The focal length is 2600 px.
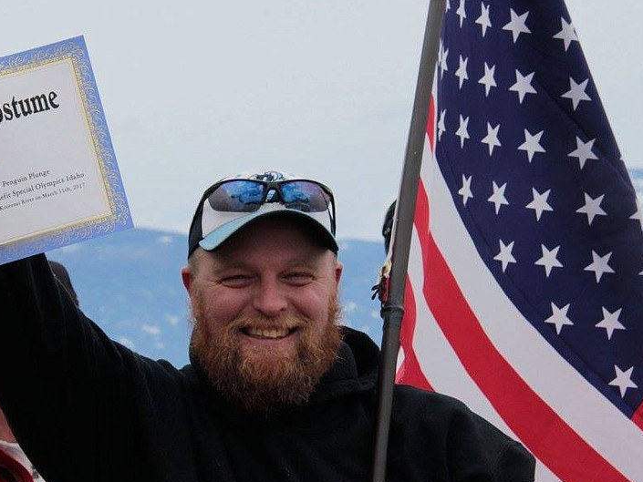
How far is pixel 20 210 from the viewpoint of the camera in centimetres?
450

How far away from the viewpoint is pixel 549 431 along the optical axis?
26.0 ft

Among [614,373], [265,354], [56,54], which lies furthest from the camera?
[614,373]

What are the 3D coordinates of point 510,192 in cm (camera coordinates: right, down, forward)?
(59, -15, 812)

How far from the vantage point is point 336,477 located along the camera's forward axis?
5155 millimetres

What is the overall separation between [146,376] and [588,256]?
294 centimetres

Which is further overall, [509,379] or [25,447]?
[509,379]

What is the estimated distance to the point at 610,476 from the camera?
7760mm

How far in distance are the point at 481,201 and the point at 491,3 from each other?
0.64 meters

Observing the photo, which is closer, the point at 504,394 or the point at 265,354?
the point at 265,354

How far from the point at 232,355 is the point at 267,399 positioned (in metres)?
0.14

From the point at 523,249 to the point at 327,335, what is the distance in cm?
262

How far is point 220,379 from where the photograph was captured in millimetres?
5330

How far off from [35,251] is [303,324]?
111cm

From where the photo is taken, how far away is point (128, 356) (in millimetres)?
5184

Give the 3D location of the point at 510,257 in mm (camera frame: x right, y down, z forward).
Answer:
(587, 51, 8114)

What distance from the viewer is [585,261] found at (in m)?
7.95

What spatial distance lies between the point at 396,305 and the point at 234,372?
731mm

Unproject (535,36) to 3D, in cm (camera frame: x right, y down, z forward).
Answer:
(67, -64, 823)

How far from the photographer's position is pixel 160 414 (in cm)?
520

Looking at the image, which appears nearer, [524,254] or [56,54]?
[56,54]

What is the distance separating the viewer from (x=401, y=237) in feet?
20.2

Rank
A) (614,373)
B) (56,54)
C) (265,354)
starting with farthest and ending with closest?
(614,373)
(265,354)
(56,54)
